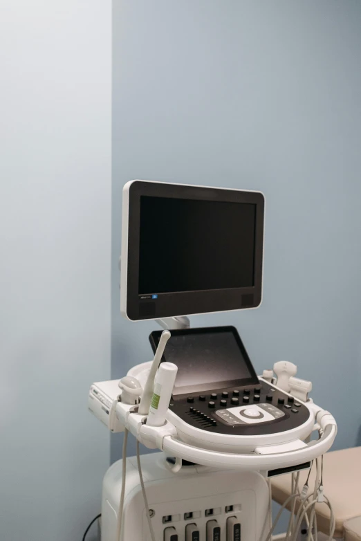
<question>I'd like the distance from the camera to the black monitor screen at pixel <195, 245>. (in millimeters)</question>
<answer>2751</answer>
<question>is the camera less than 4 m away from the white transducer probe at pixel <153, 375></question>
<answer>Yes</answer>
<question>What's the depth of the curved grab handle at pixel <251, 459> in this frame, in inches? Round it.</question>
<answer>91</answer>
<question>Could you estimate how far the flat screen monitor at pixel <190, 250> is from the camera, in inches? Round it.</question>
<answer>108</answer>
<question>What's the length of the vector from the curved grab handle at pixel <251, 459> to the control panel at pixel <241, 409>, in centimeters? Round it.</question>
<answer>26</answer>
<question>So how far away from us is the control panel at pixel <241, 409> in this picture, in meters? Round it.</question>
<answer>2.55</answer>
